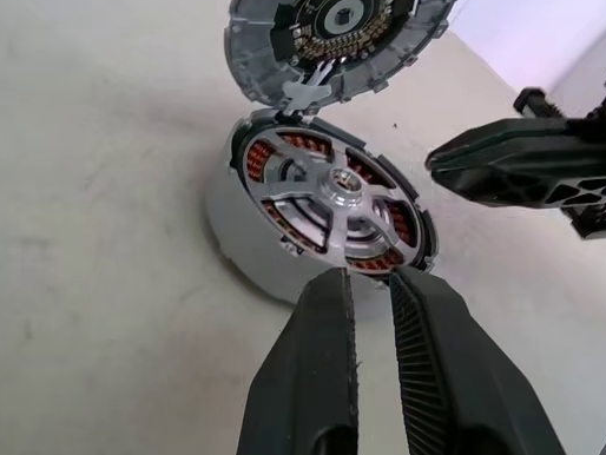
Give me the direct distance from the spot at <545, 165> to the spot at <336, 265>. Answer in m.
roughly 0.082m

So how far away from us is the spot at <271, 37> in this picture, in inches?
roughly 6.7in

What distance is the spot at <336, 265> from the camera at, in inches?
roughly 6.4in

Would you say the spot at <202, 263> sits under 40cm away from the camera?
yes

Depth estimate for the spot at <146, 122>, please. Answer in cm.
roughly 21.1cm

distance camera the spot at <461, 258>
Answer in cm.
roughly 27.8cm

